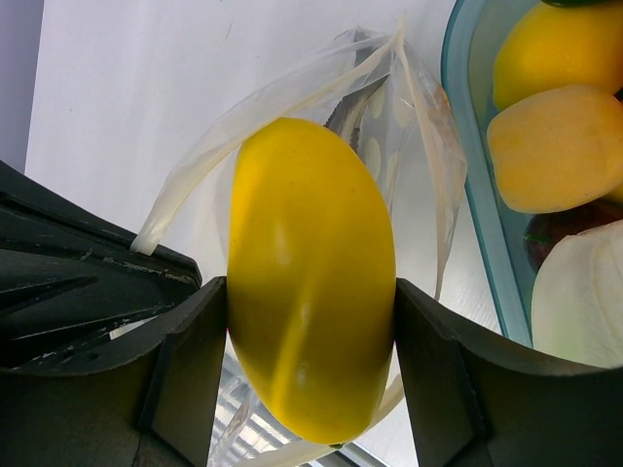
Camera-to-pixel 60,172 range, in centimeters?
52.9 centimetres
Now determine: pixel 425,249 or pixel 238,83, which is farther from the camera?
pixel 238,83
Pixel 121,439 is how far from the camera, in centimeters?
6.6 centimetres
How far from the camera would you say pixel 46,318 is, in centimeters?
12.7 centimetres
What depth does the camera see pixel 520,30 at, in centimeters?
20.8 centimetres
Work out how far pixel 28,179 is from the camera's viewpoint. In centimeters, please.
12.1 centimetres
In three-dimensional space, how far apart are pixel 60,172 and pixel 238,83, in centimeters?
32.9 centimetres
